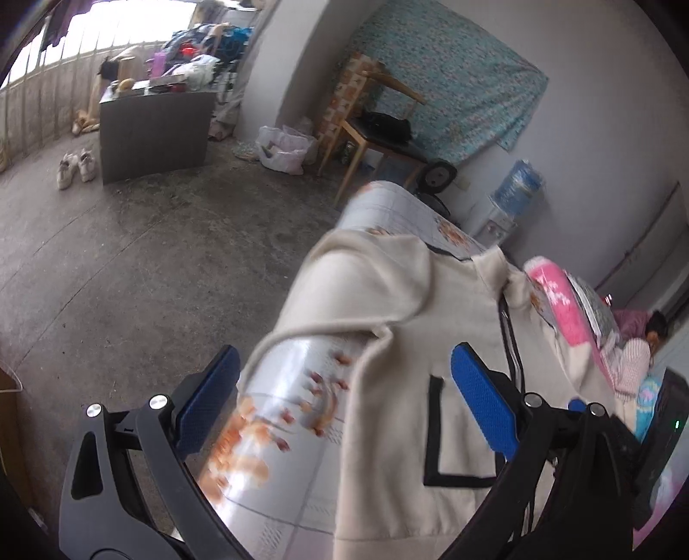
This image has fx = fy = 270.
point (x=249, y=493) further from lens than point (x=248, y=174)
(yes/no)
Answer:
No.
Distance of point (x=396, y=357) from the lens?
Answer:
25.2 centimeters.
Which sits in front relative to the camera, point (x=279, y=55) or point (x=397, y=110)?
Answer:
Point (x=279, y=55).
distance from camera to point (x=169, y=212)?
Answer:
83.5 centimeters.
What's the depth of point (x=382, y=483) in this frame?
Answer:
15.7 centimeters.
